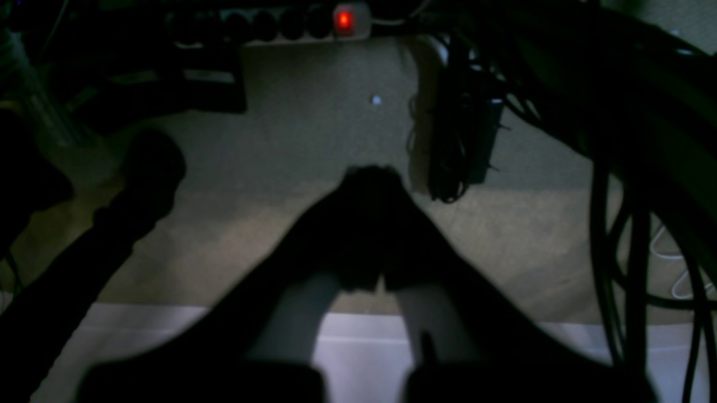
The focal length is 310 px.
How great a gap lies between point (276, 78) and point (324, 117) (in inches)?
3.05

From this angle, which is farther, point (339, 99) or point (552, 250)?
point (552, 250)

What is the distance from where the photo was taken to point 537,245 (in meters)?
0.540

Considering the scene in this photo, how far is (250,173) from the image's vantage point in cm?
48.1

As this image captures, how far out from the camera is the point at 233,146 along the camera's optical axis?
1.491ft

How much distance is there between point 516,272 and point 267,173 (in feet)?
1.616

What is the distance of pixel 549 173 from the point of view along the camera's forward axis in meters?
0.456

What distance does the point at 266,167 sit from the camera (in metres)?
0.473

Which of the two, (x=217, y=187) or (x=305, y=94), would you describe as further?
(x=217, y=187)

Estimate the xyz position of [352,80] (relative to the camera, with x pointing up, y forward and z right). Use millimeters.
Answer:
(158, 388, -16)

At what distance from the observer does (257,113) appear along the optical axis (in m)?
0.422

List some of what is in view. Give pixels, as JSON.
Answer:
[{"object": "lit power strip", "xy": [341, 19]}]

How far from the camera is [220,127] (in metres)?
0.437

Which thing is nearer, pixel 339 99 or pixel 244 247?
pixel 339 99

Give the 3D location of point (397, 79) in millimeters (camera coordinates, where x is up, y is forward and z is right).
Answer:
(158, 381, 41)

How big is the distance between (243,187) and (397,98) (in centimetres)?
28.3

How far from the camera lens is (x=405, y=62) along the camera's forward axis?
369 mm

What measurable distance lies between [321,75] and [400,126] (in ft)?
0.404
